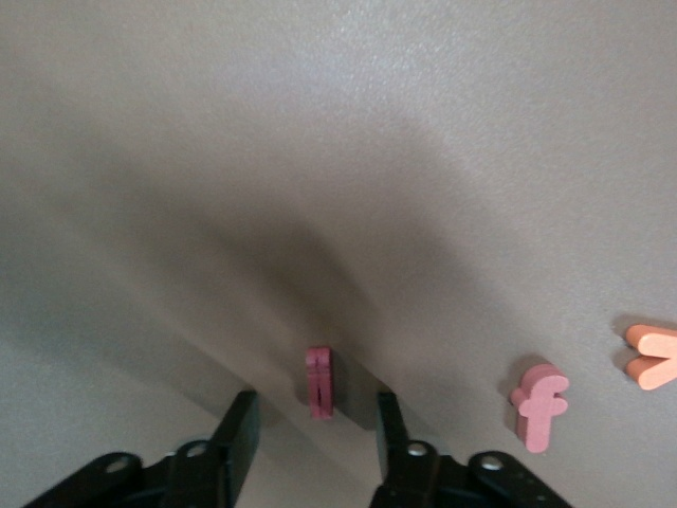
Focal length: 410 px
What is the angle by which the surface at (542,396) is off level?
Around 6°

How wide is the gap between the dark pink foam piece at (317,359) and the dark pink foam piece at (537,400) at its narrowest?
Around 2.5 inches

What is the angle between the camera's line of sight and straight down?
Around 17°

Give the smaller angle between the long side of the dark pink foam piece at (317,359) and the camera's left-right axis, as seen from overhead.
Around 87°

